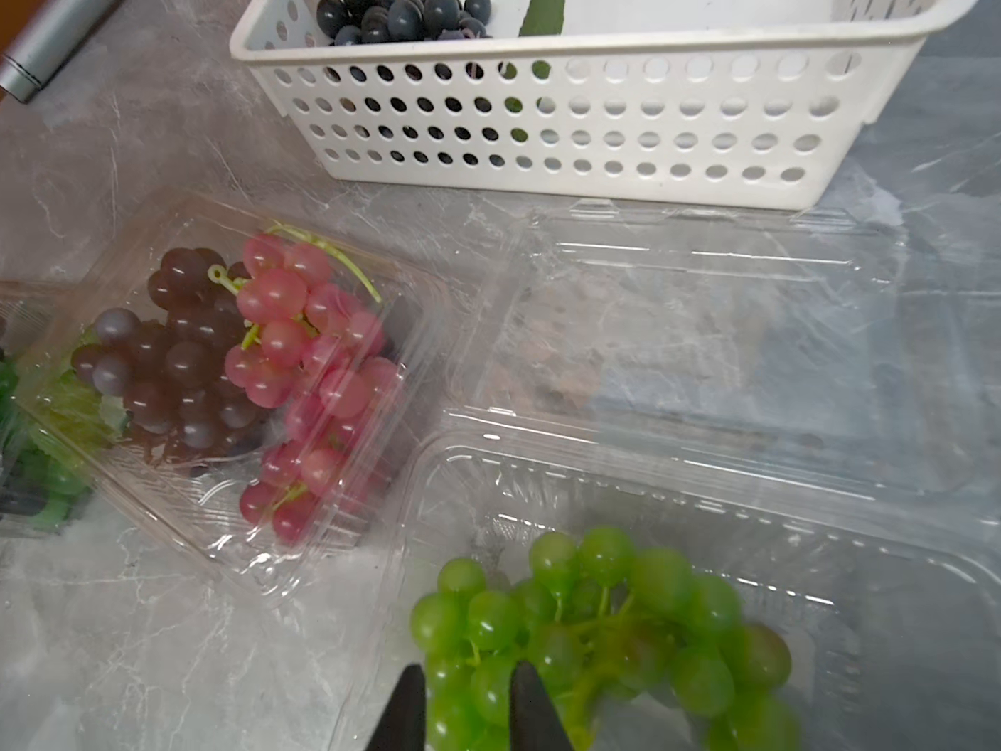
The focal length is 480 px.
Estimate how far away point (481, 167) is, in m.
0.256
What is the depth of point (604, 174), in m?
0.230
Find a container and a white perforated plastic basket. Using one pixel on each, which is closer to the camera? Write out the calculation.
Container: pixel (67, 407), depth ~ 21.7 cm
White perforated plastic basket: pixel (726, 111), depth ~ 18.1 cm
Comparison: 18.1 < 21.7
Closer: white perforated plastic basket
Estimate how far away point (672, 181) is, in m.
0.219
